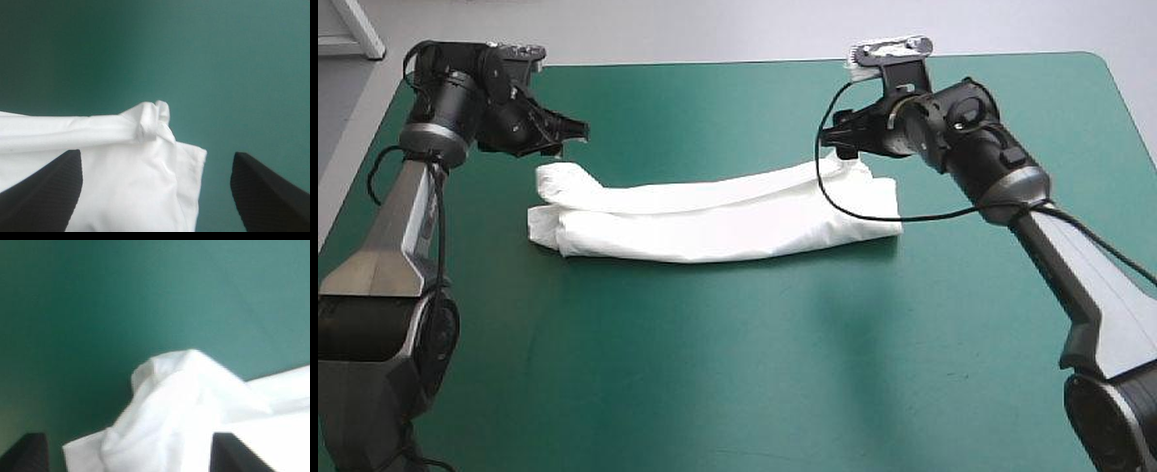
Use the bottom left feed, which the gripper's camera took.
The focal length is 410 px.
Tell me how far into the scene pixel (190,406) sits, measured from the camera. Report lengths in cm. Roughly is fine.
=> Looks like 24 cm.
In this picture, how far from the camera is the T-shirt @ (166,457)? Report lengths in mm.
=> 230 mm, roughly.
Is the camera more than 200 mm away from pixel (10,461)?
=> no
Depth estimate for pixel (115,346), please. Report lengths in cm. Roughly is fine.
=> The depth is 25 cm.
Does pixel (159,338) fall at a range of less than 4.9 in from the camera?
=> no
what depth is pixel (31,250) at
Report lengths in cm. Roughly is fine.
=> I'd estimate 25 cm.
